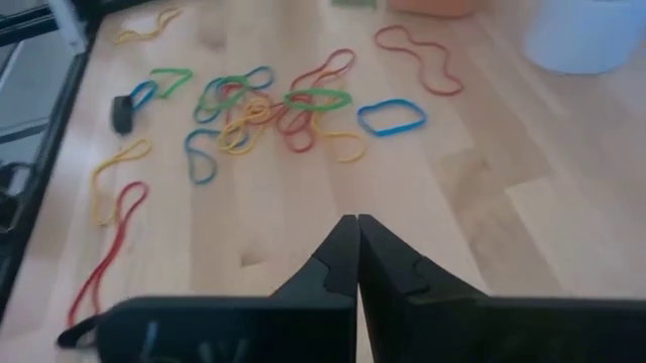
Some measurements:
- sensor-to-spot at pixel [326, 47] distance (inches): 16.6
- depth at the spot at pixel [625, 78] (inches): 12.2
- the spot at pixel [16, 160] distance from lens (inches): 16.3
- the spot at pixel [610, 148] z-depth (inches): 10.9
